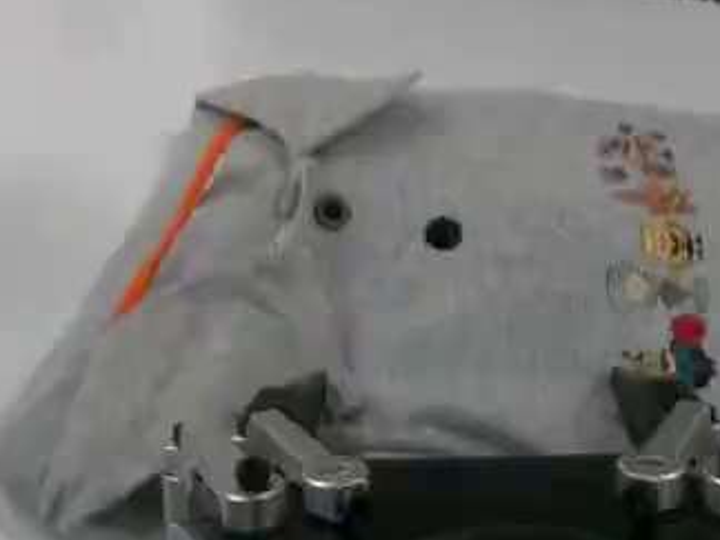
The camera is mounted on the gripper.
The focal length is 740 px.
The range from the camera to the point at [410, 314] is 0.249 m.
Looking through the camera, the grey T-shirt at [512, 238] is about 0.277 m away.
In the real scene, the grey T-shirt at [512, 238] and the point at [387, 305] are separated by 0.059 m, point to point.
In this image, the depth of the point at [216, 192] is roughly 0.300 m.
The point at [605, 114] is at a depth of 0.349 m.
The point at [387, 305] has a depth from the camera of 0.252 m.
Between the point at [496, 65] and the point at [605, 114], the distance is 0.095 m.
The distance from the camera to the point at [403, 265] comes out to 0.267 m.
